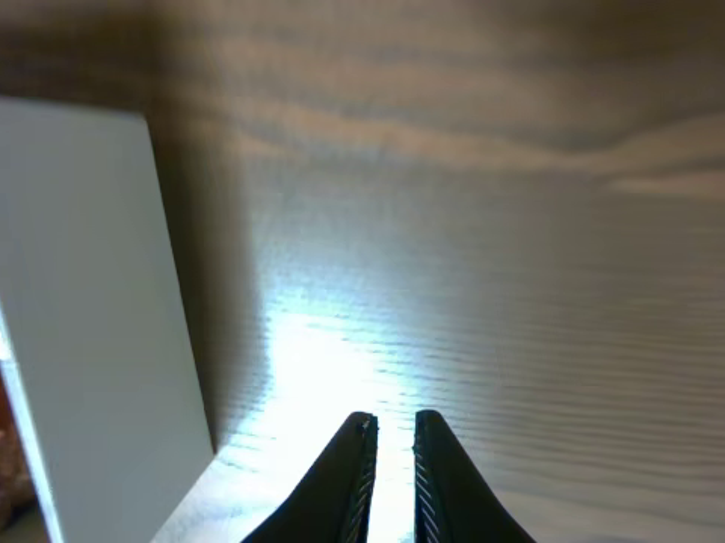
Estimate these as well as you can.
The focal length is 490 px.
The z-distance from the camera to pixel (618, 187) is 21.3 centimetres.
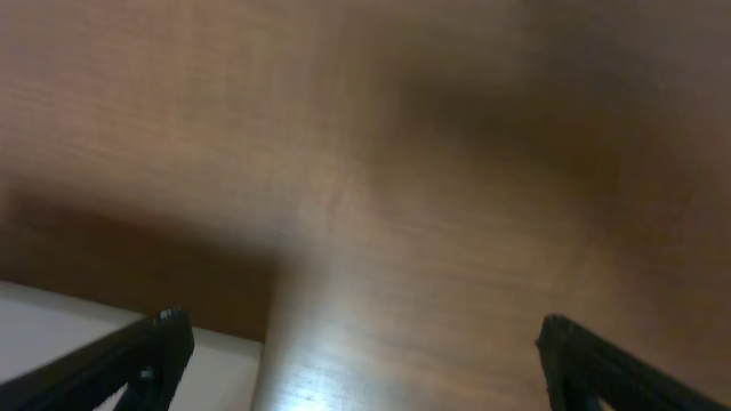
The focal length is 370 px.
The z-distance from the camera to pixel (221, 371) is 20.3 centimetres.
